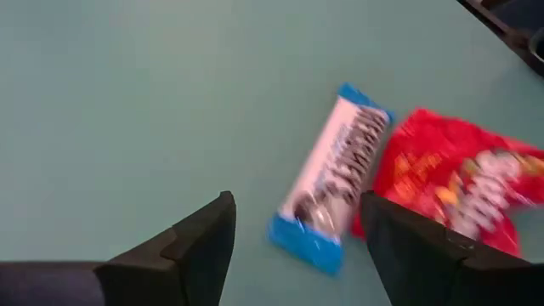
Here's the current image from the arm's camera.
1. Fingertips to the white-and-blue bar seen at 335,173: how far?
About 2.5 centimetres.
